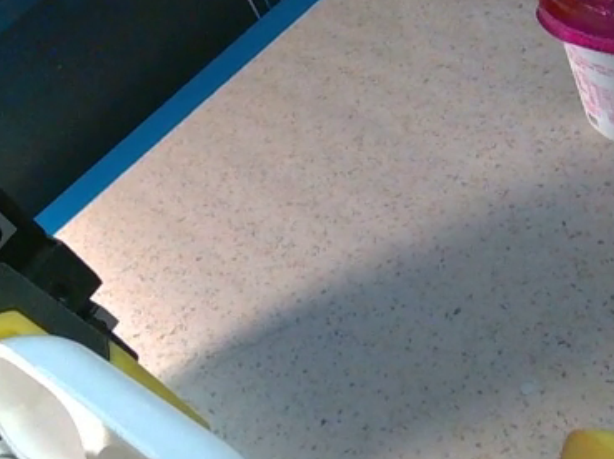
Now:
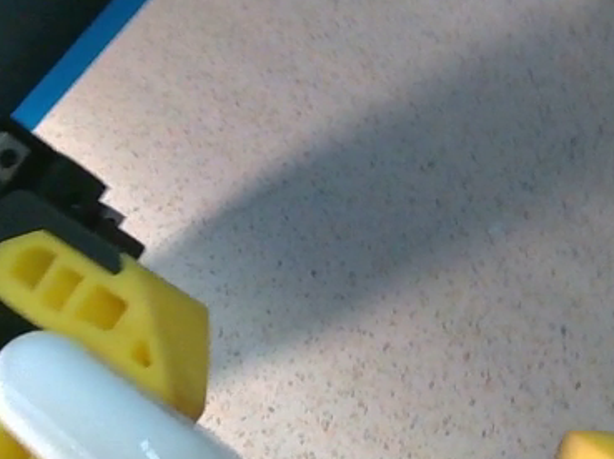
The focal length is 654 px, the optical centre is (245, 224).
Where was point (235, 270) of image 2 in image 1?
[236, 411]
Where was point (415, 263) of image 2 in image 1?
[438, 420]
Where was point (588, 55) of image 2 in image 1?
out of view
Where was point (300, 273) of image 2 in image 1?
[308, 421]
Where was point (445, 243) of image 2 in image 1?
[472, 400]
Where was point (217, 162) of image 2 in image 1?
[226, 292]
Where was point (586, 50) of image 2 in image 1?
out of view
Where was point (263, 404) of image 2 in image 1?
out of view
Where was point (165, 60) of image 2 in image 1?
[183, 186]
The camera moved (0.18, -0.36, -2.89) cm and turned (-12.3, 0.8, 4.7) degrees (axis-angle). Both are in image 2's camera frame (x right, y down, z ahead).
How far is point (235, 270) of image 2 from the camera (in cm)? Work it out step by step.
Same point in image 1: (236, 411)
Lens distortion: small
Corrected for the turn = (236, 411) rotated by (12.3, -0.8, -4.7) degrees = (236, 266)
Shift in y = 266 − 270 = -4 px, too small to triangulate
Estimated depth ≈ 47.0 cm
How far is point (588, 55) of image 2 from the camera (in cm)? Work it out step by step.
Same point in image 1: out of view, so can't triangulate
Estimated depth ≈ 40.6 cm
